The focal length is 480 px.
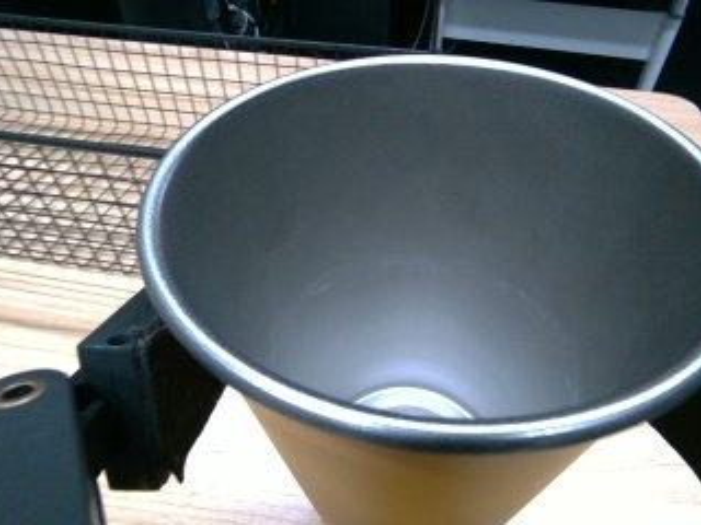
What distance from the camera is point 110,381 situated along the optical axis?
0.066m

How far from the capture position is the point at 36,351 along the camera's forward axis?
0.708 feet

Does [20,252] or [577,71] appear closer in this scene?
[20,252]

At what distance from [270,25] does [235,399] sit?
6.304 ft

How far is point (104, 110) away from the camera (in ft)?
1.257

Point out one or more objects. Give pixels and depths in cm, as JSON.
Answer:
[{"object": "cup", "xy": [441, 272], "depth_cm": 11.8}]

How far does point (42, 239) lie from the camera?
26.8cm

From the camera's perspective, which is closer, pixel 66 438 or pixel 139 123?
pixel 66 438

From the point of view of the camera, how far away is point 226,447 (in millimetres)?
181

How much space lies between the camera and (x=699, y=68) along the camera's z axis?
67.50 inches

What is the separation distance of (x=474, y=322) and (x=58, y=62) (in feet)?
1.628

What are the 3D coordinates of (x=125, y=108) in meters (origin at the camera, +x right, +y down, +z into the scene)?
(-0.178, -0.123, 0.387)

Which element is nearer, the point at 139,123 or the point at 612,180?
the point at 612,180

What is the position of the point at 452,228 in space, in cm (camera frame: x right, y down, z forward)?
(2.4, -0.8, 11.0)

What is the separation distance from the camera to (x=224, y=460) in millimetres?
177

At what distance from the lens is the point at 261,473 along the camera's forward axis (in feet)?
0.569

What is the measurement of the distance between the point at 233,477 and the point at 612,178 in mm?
157

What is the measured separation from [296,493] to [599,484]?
109 millimetres
